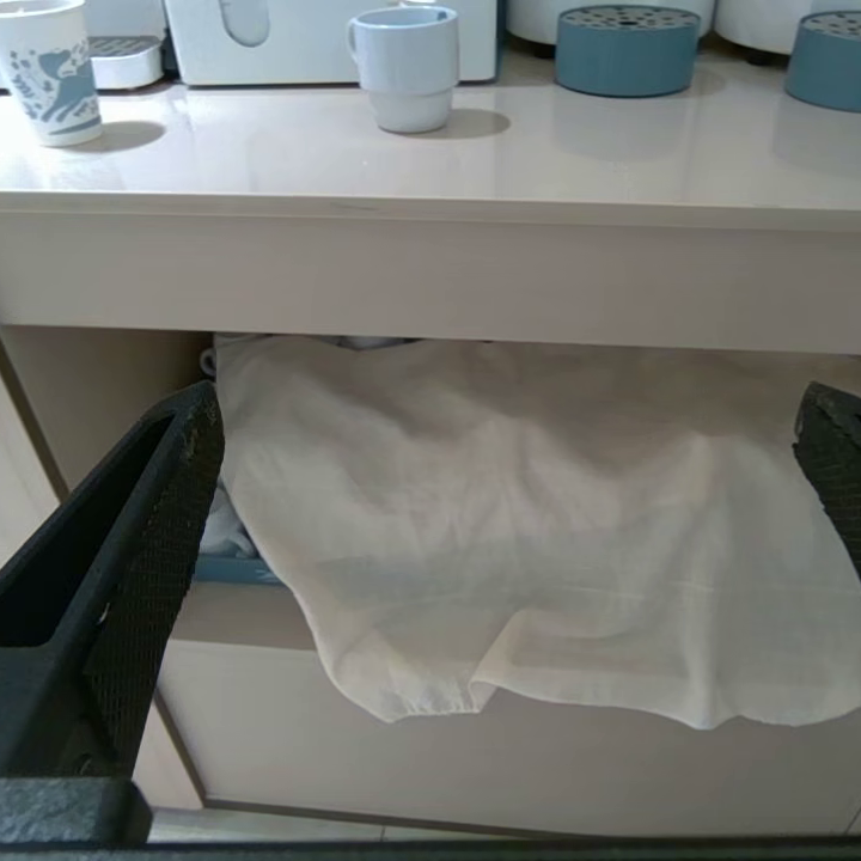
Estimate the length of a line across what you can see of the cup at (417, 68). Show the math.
Physical size ≈ 7.0 cm
Edges: (361, 73), (458, 65)
Size in pixels = √((458 − 361)² + (73 − 65)²) = 97 px
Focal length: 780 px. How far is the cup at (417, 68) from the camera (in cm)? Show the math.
Distance from the camera = focal length × physical size / size in pixels = 780 × 7.0 / 97 = 56.3 cm
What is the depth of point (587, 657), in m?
0.779
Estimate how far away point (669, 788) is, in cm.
90.1
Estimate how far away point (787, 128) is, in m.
0.574
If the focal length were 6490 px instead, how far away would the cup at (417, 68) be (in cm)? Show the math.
Distance from the camera = focal length × physical size / size in pixels = 6490 × 7.0 / 97 = 468.4 cm
